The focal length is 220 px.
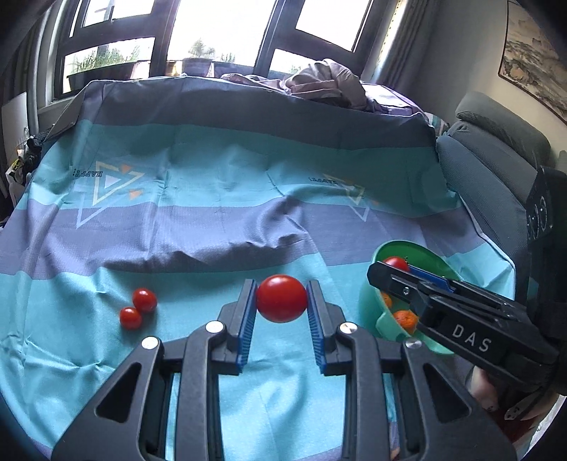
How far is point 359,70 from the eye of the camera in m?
1.101

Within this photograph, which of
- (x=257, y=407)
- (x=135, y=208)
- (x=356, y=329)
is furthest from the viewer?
(x=135, y=208)

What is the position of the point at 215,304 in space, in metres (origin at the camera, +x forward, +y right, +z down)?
(0.249, -0.084, 0.089)

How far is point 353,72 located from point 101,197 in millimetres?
1527

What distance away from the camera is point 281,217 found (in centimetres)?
38.3

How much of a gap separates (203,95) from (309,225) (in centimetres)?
42.2

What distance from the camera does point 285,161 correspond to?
556 millimetres

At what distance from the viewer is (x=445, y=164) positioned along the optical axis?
25.91 inches

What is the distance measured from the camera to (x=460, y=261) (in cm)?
48.4

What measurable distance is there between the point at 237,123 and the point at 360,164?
389 millimetres

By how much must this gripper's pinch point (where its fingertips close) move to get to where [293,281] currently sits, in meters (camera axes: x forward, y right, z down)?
(-0.016, 0.005, -0.008)

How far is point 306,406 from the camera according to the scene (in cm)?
16.8

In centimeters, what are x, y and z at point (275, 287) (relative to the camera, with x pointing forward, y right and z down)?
(11.0, -0.5, 2.8)

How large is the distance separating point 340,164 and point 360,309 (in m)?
0.473

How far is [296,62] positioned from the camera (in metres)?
1.005

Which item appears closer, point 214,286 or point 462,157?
point 214,286

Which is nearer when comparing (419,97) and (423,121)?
(423,121)

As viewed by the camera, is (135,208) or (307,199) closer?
(135,208)

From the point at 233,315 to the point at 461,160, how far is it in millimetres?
975

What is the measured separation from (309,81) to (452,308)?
26.67 inches

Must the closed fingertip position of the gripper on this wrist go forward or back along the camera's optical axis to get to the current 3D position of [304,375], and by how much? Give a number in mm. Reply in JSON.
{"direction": "forward", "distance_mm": 70}

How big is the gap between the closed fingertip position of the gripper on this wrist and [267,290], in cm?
2.3

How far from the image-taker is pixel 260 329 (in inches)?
9.43

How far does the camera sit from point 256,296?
0.111 meters

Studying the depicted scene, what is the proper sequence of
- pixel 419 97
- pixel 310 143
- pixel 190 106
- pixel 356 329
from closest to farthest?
pixel 356 329, pixel 190 106, pixel 310 143, pixel 419 97

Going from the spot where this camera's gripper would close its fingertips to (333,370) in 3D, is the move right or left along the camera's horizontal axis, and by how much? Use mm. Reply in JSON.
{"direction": "right", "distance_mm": 18}

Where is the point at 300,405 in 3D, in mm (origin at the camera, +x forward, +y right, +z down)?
(168, 17, 175)
